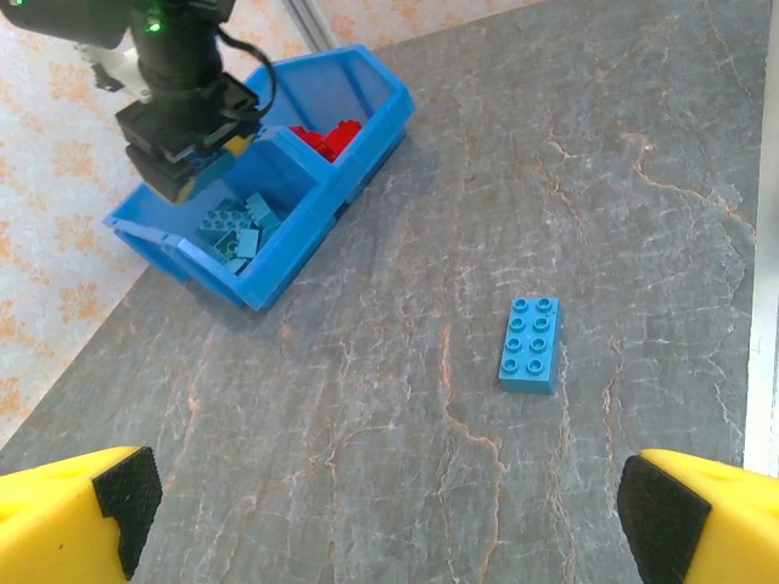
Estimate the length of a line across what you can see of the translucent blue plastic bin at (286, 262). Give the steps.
Physical size ≈ 35.6 cm
Opposite edges: (174, 277), (377, 58)
Apparent size = √((377 - 174)² + (277 - 58)²) = 299 px
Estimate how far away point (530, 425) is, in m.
0.30
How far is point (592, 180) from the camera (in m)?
0.40
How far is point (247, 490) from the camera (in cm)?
36.6
